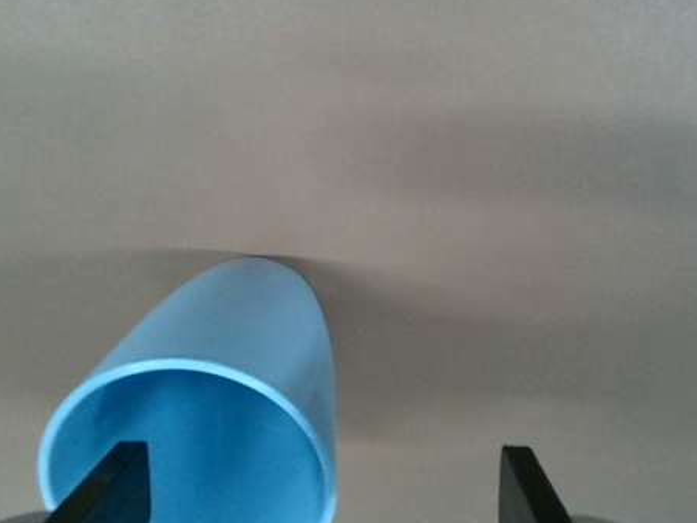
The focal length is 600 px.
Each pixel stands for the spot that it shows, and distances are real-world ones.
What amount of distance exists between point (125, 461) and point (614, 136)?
0.195m

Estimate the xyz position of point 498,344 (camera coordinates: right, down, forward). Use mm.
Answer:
(64, 35, 254)

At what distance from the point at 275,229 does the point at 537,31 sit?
123 millimetres

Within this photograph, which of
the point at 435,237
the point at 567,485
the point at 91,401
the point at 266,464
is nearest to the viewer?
the point at 91,401

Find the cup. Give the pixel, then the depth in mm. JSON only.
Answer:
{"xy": [204, 464], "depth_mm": 215}

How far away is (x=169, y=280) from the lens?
0.249 m

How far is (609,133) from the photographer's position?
8.68 inches

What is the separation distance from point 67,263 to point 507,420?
200 millimetres

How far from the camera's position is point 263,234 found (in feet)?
0.788

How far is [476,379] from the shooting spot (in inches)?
10.28

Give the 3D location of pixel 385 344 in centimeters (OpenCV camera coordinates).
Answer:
(1.6, 3.5, 25.6)

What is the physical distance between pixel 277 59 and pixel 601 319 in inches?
6.60

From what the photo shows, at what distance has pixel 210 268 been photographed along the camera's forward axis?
0.243 m

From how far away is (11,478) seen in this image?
289 millimetres

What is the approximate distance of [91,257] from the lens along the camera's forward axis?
247mm

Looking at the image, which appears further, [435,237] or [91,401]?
[435,237]

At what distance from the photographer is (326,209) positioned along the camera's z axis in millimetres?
235

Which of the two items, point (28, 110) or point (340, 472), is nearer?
point (28, 110)
